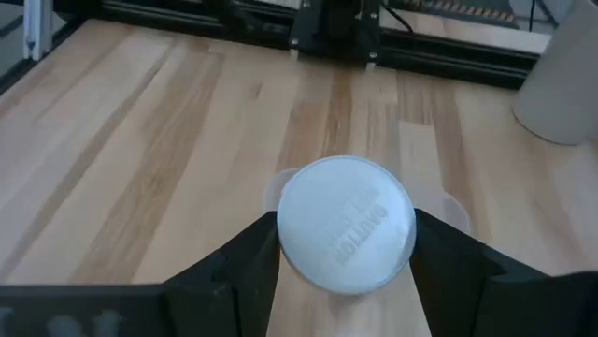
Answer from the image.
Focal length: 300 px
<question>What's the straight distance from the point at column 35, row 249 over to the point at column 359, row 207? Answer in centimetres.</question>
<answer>28.4 cm</answer>
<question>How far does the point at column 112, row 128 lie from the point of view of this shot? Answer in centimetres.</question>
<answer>33.0 cm</answer>
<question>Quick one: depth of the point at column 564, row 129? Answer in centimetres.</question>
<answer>36.5 cm</answer>
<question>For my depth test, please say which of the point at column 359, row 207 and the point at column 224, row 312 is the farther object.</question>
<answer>the point at column 359, row 207</answer>
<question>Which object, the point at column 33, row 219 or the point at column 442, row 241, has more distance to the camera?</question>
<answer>the point at column 33, row 219</answer>
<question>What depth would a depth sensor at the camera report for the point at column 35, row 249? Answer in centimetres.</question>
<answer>24.8 cm</answer>
